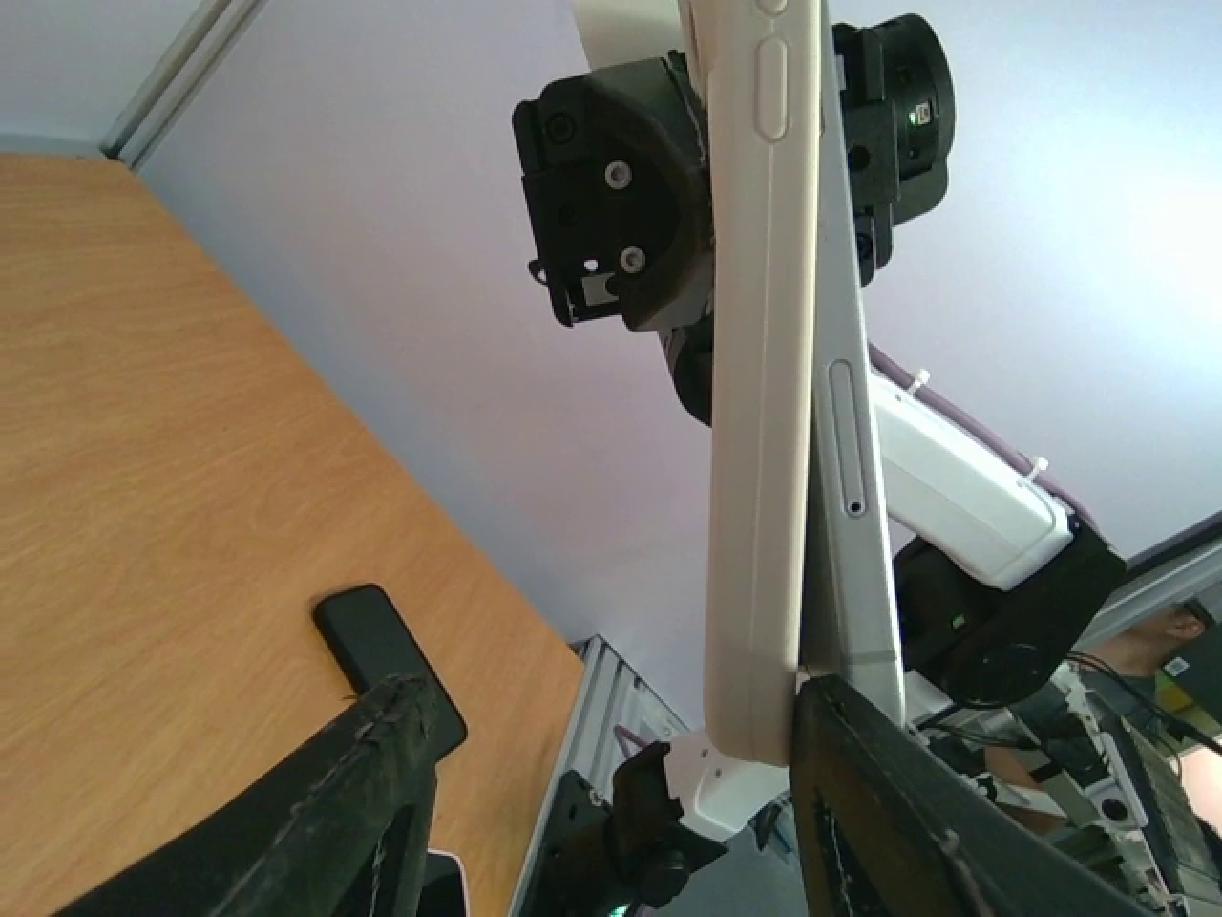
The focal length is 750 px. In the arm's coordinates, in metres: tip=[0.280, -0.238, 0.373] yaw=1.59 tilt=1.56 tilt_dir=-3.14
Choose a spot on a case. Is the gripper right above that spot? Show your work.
Case: pixel (762, 423)
Spot straight below the gripper: (610, 717)
Gap right in the image ≈ -0.013 m, after correcting for the viewing angle (in raw pixels, the point is right of the landing spot)
Gap up in the image ≈ 0.012 m
Image right, in the arm's axes = (cos(yaw), sin(yaw)) = (cos(1.59), sin(1.59)) = (-0.019, 1.000)
Image up, in the arm's axes = (-sin(yaw), cos(yaw)) = (-1.000, -0.019)
Move = gap right × image right + gap up × image up = -0.013 × (-0.019, 1.000) + 0.012 × (-1.000, -0.019) = (-0.012, -0.013) m
New position = tip + move = (0.280, -0.238) + (-0.012, -0.013) = (0.268, -0.251) m
Length of the move = √((-0.012)² + (-0.013)²) = 0.018 m
Lined up (within 0.02 m)? 0.018 < 0.02, so yes
